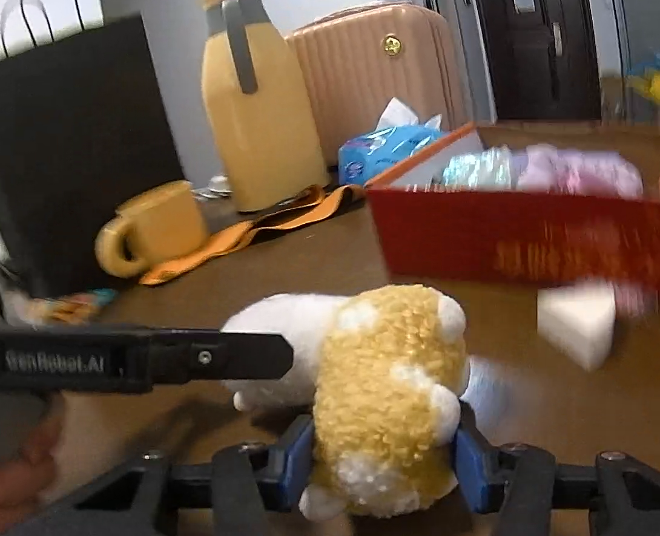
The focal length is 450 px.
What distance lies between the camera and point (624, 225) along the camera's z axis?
0.683 ft

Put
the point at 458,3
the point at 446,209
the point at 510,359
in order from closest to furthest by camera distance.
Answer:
the point at 510,359
the point at 446,209
the point at 458,3

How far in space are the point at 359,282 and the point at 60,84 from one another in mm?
441

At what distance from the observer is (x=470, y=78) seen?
4.038 m

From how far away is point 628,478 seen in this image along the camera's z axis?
6.8cm

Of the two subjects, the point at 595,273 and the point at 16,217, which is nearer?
the point at 595,273

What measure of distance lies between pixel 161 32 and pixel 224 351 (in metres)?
4.317

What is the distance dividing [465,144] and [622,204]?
0.803 feet

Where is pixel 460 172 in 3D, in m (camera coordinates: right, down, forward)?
(0.108, -0.083, 0.365)

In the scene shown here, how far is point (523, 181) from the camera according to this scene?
0.330 metres

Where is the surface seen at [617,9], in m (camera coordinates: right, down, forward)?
(1.739, -1.746, 2.100)

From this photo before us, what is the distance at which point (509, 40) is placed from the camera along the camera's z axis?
4.066 meters

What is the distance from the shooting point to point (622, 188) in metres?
0.296

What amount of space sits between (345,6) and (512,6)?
237.9 centimetres

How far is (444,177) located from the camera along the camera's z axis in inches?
14.78

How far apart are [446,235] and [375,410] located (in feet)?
0.620

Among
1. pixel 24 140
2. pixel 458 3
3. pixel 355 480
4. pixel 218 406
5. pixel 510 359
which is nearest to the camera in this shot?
pixel 355 480

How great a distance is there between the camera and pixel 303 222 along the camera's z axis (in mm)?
500

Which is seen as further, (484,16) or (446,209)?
(484,16)

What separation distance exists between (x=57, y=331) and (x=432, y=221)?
22.6 cm

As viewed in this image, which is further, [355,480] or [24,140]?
[24,140]

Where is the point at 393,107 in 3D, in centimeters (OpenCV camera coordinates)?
(7.4, -19.9, 52.9)

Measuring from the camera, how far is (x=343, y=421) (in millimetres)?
117
